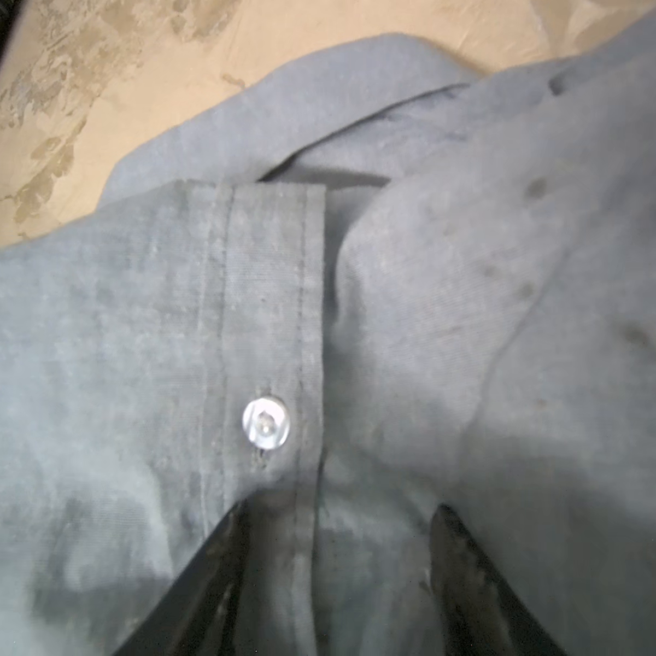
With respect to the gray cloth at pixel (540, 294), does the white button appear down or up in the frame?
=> down
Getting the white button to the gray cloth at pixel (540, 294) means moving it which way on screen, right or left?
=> right
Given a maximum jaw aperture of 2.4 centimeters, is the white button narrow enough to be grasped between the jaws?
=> yes
